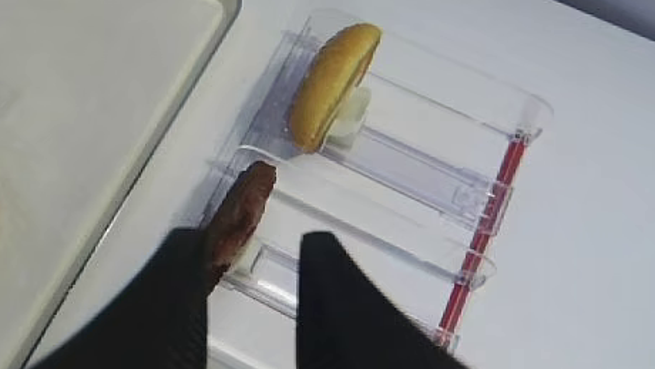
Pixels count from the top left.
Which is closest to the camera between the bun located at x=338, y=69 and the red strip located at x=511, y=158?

the bun

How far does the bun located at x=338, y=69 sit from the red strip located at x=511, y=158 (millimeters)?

around 169 millimeters

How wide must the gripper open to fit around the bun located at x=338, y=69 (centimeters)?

around 3.0 centimeters

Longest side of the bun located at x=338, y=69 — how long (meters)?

around 0.086 meters

